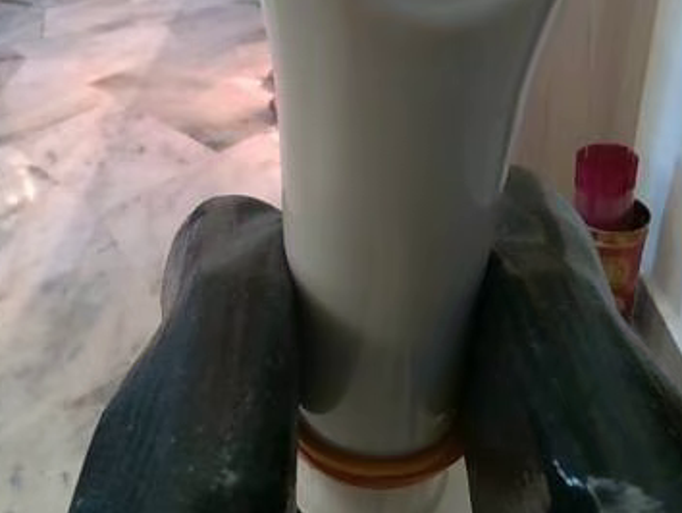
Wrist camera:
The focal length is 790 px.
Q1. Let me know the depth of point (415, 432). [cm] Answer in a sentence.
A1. The depth is 9.2 cm.

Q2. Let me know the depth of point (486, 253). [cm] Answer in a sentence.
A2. The depth is 8.0 cm.

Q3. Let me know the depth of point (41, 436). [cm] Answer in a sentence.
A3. The depth is 114.6 cm.

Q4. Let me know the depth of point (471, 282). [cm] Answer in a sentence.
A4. The depth is 7.9 cm.

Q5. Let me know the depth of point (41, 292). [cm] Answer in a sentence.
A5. The depth is 141.1 cm.

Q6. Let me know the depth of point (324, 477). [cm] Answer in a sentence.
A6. The depth is 9.4 cm.

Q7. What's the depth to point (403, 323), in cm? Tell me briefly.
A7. Approximately 7.8 cm.

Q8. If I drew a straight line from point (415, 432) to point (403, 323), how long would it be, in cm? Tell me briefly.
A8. approx 2.0 cm

